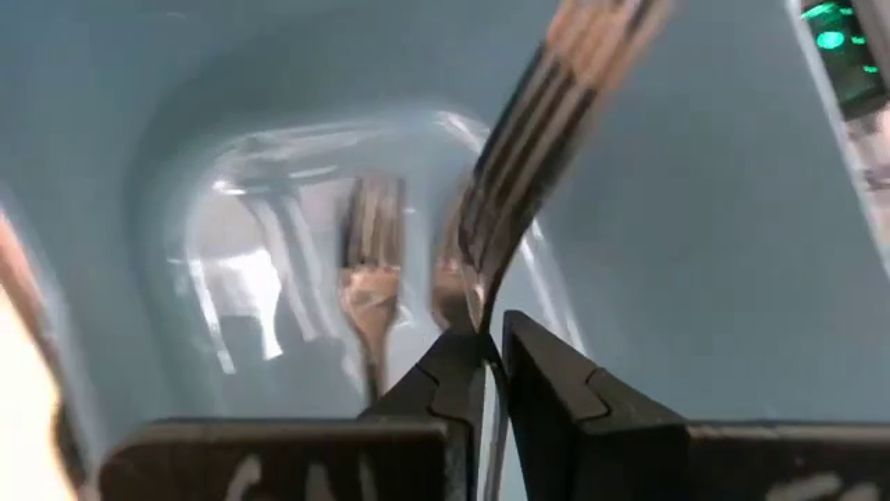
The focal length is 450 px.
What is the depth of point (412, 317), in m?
0.183
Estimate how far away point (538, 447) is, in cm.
8.1
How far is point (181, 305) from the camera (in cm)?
14.6
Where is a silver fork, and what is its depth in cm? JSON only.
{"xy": [376, 216], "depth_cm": 18.3}
